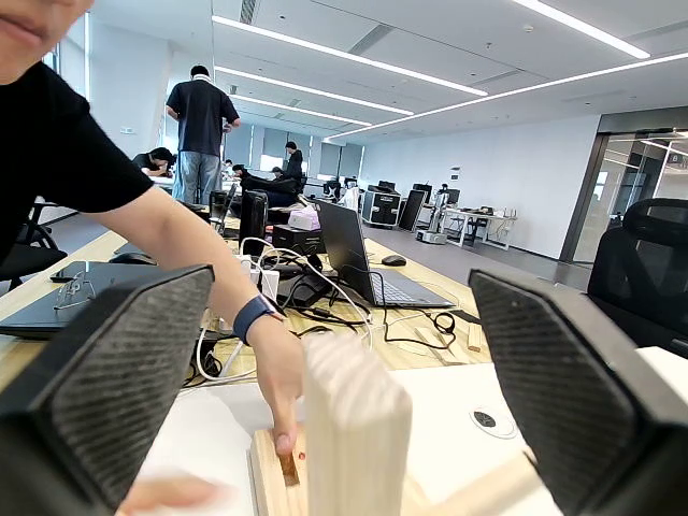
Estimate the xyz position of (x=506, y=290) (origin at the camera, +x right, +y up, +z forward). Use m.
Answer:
(0.038, -0.006, 0.075)

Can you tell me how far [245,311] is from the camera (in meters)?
0.41

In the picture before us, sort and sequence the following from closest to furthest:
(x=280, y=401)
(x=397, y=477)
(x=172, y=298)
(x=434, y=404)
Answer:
(x=172, y=298) < (x=397, y=477) < (x=280, y=401) < (x=434, y=404)

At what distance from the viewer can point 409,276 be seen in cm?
114.6

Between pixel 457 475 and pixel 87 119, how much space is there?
0.65m

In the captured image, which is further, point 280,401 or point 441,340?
point 441,340

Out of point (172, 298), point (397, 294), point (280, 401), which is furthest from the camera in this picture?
point (397, 294)

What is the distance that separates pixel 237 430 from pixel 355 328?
0.34 m

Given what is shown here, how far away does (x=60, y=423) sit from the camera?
0.05 metres

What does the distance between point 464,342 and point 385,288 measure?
296 millimetres

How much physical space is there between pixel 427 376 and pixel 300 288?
0.39 m

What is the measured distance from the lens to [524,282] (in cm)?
7.2

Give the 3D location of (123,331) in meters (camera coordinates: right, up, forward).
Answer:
(-0.040, -0.012, 0.060)

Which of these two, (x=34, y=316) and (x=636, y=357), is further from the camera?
(x=34, y=316)

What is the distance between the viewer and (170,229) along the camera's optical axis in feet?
1.55

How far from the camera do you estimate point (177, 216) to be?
483 mm

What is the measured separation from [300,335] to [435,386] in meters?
0.25

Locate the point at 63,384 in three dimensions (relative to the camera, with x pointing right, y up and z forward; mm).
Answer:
(-42, -18, 49)

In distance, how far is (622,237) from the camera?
124.7 centimetres

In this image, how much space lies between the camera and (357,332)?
668mm

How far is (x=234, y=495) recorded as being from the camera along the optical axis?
30.4cm

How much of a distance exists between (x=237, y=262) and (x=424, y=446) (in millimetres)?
341

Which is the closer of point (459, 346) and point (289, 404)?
point (289, 404)
